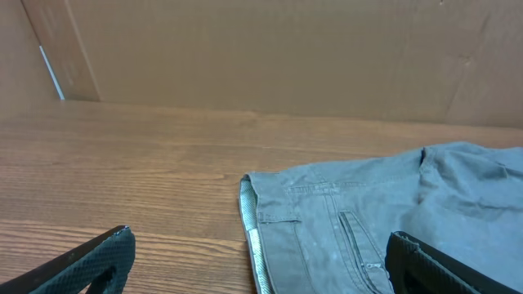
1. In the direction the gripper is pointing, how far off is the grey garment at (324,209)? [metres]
About 0.184 metres along the axis.
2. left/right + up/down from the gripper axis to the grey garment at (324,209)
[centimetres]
Move 7.5 centimetres right and 13.5 centimetres down.
